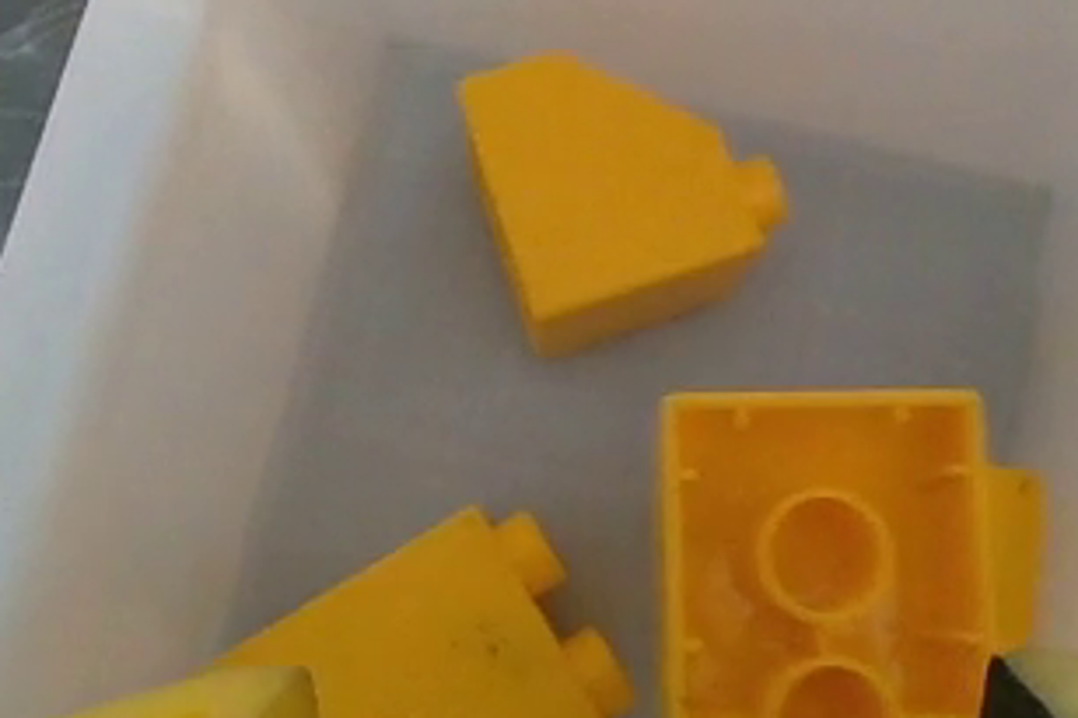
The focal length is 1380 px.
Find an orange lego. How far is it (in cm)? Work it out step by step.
Position in the image: (628, 218)
Edge pixels: (491, 223), (726, 145)
Size in pixels = √((726 - 491)² + (223 - 145)²) = 248 px
True size ≈ 3.0 cm
Distance = focal length × true size / size in pixels = 1380 × 3.0 / 248 = 16.7 cm
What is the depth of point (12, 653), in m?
0.111
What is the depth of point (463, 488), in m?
0.186
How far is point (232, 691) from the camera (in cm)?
8.5
